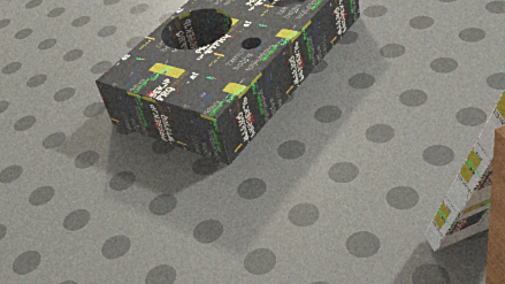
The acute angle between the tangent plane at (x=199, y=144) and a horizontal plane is 90 deg.
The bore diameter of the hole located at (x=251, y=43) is 0.014 metres.
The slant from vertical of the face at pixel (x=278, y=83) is 0 deg.
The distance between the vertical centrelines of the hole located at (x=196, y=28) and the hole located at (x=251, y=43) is 0.050 metres.
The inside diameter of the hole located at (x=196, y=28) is 0.052 metres.
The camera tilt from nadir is 49 deg.
